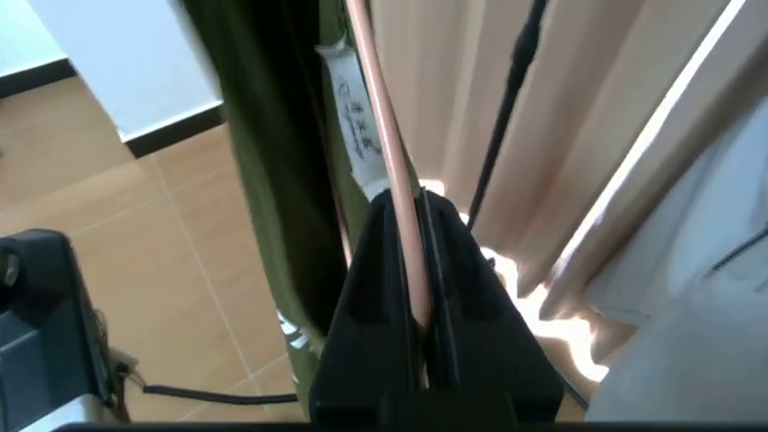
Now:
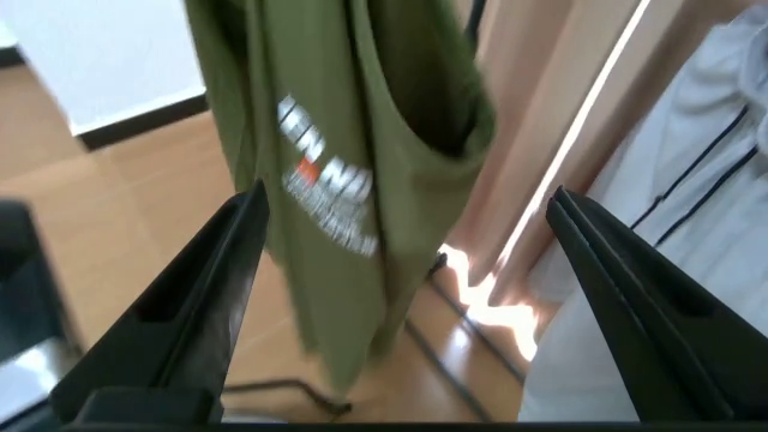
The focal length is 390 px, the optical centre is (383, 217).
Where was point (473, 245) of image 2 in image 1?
[524, 252]
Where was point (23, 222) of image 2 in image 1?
[62, 254]
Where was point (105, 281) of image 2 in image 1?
[151, 288]
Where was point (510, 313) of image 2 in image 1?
[564, 328]
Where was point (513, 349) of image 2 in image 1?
[567, 364]
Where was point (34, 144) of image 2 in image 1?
[86, 153]
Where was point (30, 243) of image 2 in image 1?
[67, 281]
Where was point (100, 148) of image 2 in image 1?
[146, 154]
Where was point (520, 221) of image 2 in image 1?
[579, 228]
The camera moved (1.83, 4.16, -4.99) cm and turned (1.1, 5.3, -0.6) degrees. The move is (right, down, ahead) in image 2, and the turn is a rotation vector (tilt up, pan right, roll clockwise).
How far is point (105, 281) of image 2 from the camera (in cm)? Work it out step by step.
Match in image 1: (151, 288)
Lens distortion: small
With the camera's turn undone = (151, 288) rotated by (-1.1, -5.3, 0.6) degrees = (97, 298)
Parallax in y = 298 - 281 = 17 px
Pixels from centre = 298 - 217 = 81 px
Depth = (focal length · move down - pixels from centre · move ahead) / parallax = (390 · 4.16 - 81 · (-4.99)) / 17 = (1622.4 - (-404.19)) / 17 = 2026.59 / 17 = 119.2 cm
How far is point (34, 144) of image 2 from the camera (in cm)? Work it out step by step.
Match in image 1: (86, 153)
Lens distortion: too large to triangulate
Estimated depth ≈ 153.2 cm
